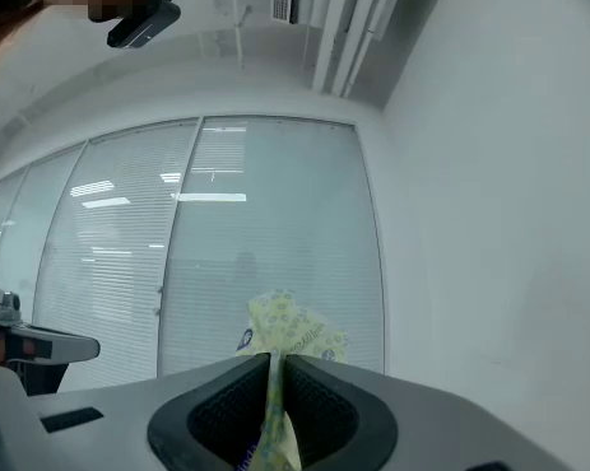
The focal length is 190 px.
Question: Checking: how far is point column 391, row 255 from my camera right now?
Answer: The distance between the lens and point column 391, row 255 is 94.8 cm.

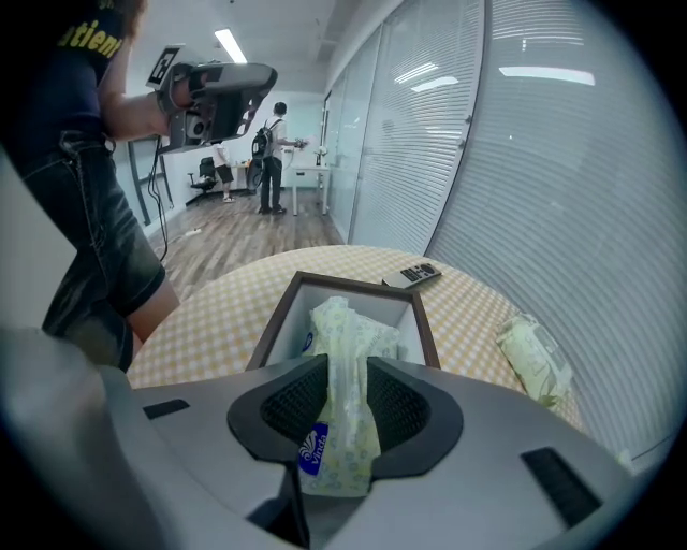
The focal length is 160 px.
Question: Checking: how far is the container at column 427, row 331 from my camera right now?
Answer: The distance between the lens and the container at column 427, row 331 is 12.2 cm.

